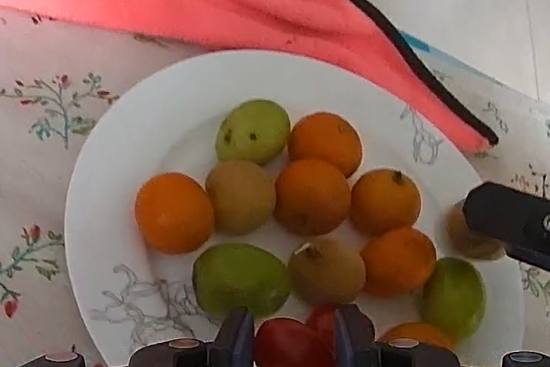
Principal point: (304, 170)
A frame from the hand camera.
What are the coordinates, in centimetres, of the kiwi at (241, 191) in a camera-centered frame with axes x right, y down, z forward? (-2.1, 0.3, 20.8)
